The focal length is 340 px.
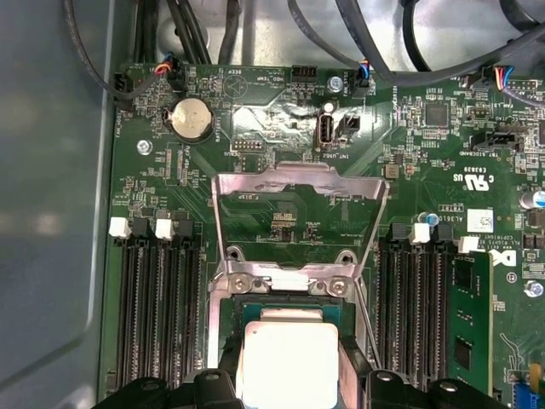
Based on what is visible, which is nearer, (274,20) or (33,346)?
(33,346)

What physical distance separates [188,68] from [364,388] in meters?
0.161

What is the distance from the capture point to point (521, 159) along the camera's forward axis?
0.553ft

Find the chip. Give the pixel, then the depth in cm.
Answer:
[286, 354], 14.5 cm

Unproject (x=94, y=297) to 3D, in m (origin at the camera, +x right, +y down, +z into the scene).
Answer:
(-0.083, 0.042, 0.159)

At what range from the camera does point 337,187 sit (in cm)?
16.7

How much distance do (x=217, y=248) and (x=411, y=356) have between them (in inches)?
4.20

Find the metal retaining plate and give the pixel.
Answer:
[298,183]

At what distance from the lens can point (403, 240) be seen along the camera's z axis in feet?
0.512

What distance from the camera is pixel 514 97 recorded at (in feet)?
0.508

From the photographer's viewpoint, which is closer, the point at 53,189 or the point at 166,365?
the point at 53,189

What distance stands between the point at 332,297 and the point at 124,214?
0.109 m

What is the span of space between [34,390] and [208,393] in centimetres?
7.7

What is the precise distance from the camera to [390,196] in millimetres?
167

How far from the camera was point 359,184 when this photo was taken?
168 mm

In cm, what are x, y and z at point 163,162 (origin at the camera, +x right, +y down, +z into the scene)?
(-5.4, -2.3, 16.8)

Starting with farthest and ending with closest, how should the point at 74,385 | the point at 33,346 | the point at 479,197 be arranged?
the point at 479,197
the point at 74,385
the point at 33,346

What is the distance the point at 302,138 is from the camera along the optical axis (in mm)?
169

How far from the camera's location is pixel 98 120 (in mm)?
159
